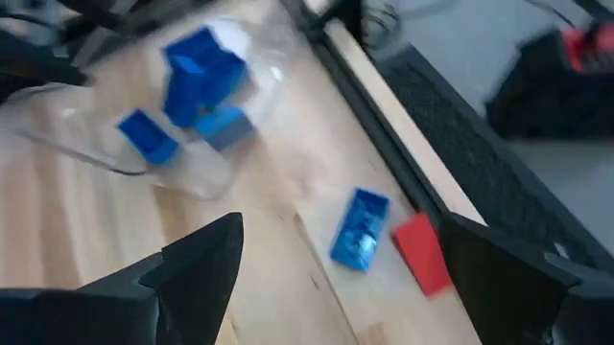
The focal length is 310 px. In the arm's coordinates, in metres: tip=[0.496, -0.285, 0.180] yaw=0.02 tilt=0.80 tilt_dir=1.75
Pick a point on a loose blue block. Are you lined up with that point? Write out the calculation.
Loose blue block: at (360, 228)
Going straight down, the gripper lands at: (357, 278)
Gap right in the image ≈ 0.005 m
Gap up in the image ≈ 0.038 m
Image right, in the arm's axes = (cos(yaw), sin(yaw)) = (cos(0.02), sin(0.02)) = (1.000, 0.020)
Image up, in the arm's axes = (-sin(yaw), cos(yaw)) = (-0.020, 1.000)
Move = gap right × image right + gap up × image up = 0.005 × (1.000, 0.020) + 0.038 × (-0.020, 1.000) = (0.004, 0.038) m
Target = tip + move = (0.496, -0.285) + (0.004, 0.038) = (0.500, -0.247) m
Distance to move = √(0.004² + 0.038²) = 0.038 m
Lined up (within 0.02 m)? 0.038 ≥ 0.02, so no
